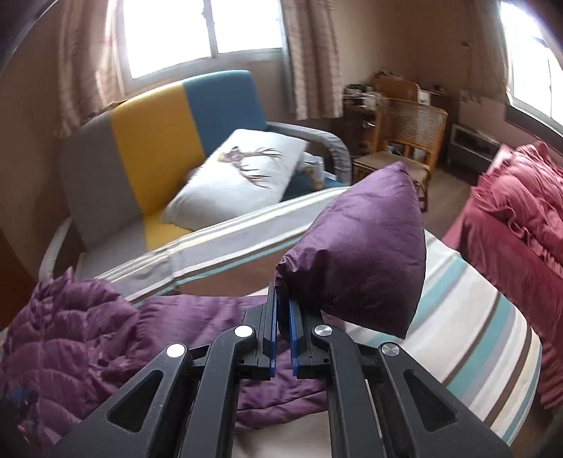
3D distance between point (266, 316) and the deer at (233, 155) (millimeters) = 657
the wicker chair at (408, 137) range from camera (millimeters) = 961
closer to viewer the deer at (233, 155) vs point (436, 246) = point (436, 246)
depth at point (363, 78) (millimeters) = 1402
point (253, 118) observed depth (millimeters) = 970
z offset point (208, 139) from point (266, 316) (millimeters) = 803
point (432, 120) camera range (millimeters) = 788
